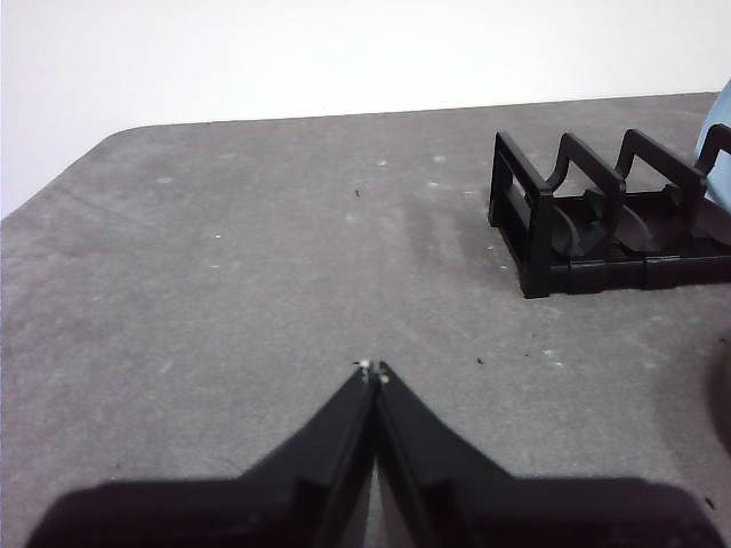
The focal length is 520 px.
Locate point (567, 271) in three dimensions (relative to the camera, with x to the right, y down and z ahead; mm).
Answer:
(130, -2, 351)

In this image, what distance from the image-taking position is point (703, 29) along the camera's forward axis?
2.360ft

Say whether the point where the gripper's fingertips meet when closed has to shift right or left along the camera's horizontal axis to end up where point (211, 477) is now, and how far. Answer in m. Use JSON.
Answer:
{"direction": "left", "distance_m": 0.076}

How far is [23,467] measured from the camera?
0.26 m

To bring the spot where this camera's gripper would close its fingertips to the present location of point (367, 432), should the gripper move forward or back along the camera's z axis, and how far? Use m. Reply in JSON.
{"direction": "back", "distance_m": 0.026}

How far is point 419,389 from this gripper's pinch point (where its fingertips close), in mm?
161

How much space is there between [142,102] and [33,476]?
611mm

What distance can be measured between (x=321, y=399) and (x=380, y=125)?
0.50 m

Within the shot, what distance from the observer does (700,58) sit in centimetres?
74.1

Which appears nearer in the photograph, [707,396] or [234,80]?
[707,396]

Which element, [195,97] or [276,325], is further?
[195,97]

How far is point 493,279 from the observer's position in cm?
37.6

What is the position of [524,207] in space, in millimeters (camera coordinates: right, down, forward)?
(111, -50, 382)

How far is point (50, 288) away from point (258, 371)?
0.20m

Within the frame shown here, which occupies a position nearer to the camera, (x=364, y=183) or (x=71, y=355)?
(x=71, y=355)

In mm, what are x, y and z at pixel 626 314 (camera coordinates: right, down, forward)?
(163, 26, 336)

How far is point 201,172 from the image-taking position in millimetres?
581

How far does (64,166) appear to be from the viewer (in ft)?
2.51

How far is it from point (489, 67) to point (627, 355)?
55.0cm

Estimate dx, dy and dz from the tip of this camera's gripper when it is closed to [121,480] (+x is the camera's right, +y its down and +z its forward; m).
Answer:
(-0.119, 0.071, 0.114)

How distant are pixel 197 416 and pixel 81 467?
0.186 ft

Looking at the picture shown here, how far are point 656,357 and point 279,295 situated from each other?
243 millimetres

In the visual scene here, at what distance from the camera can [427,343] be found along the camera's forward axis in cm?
32.0

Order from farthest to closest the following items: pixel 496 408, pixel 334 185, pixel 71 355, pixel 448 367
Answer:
pixel 334 185 → pixel 71 355 → pixel 448 367 → pixel 496 408

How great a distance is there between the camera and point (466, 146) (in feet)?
2.02

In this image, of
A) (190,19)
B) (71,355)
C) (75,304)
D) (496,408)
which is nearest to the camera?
(496,408)

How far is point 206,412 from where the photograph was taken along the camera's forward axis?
0.28 metres
